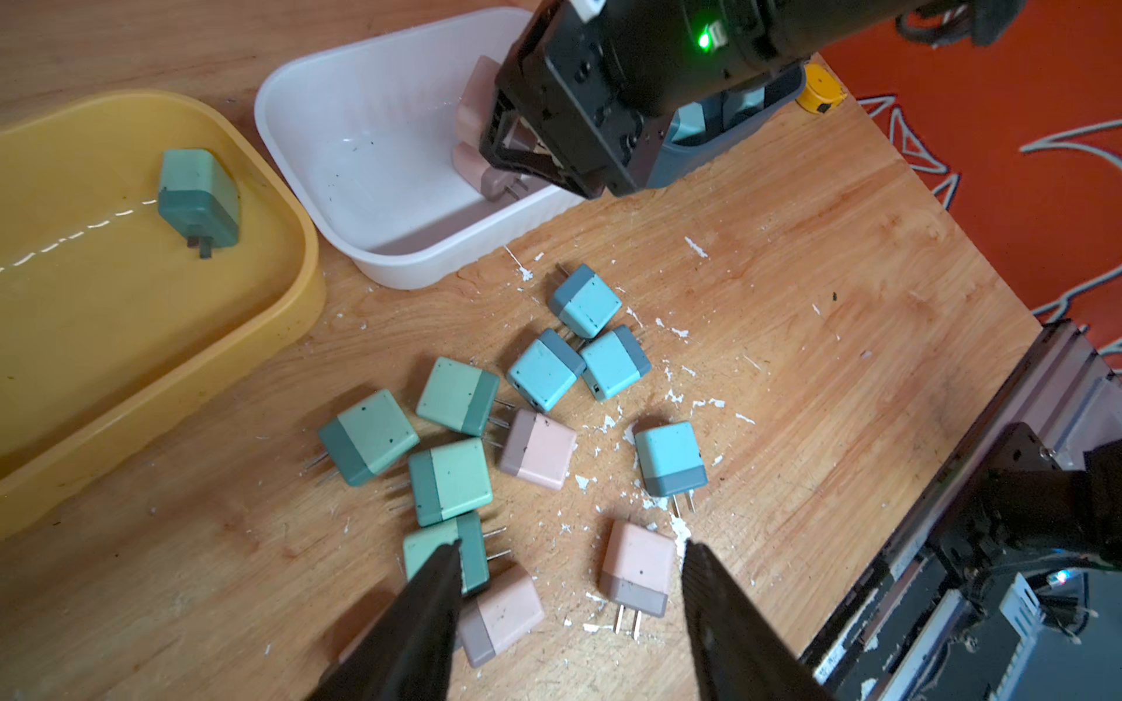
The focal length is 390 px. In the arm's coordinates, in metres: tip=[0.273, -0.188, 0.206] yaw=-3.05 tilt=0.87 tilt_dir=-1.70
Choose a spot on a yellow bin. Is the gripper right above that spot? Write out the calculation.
Yellow bin: pixel (134, 327)
Where the gripper would land: (497, 522)
Offset right in the image ≈ -0.234 m
Offset up in the image ≈ 0.110 m
Image right, in the arm's axes = (cos(yaw), sin(yaw)) = (cos(-3.05), sin(-3.05)) = (-0.996, -0.091)
Image up, in the arm's axes = (-sin(yaw), cos(yaw)) = (0.091, -0.996)
Move = offset right × image right + offset up × image up = -0.234 × (-0.996, -0.091) + 0.110 × (0.091, -0.996) = (0.243, -0.088) m
Goal = tip + move = (0.273, -0.188) + (0.243, -0.088) = (0.516, -0.276) m
Distance to move = √(0.243² + (-0.088)²) = 0.258 m
Lined up (within 0.02 m)? 0.258 ≥ 0.02, so no
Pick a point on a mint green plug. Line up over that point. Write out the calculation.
Mint green plug: pixel (196, 205)
Where the gripper would land: (497, 522)
Offset right in the image ≈ -0.198 m
Offset up in the image ≈ 0.173 m
Image right, in the arm's axes = (cos(yaw), sin(yaw)) = (cos(-3.05), sin(-3.05)) = (-0.996, -0.091)
Image up, in the arm's axes = (-sin(yaw), cos(yaw)) = (0.091, -0.996)
Move = offset right × image right + offset up × image up = -0.198 × (-0.996, -0.091) + 0.173 × (0.091, -0.996) = (0.213, -0.154) m
Goal = tip + move = (0.273, -0.188) + (0.213, -0.154) = (0.486, -0.342) m
Distance to move = √(0.213² + (-0.154)²) = 0.263 m
Already lined up (within 0.02 m)? 0.263 ≥ 0.02, so no
